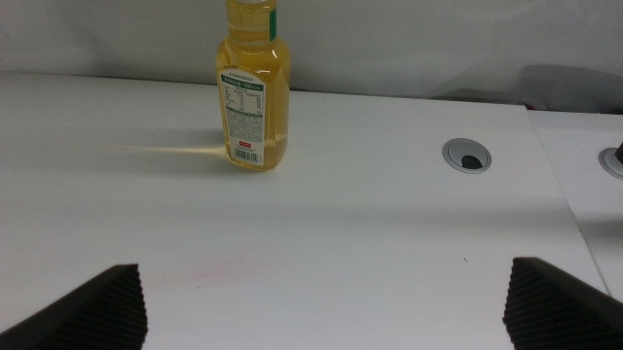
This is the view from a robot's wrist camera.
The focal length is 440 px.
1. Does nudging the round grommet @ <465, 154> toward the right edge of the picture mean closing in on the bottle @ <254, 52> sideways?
No
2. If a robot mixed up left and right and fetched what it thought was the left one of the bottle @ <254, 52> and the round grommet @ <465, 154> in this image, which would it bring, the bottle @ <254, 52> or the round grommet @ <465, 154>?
The round grommet
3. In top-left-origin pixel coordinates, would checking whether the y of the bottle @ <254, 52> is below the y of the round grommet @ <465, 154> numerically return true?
Yes
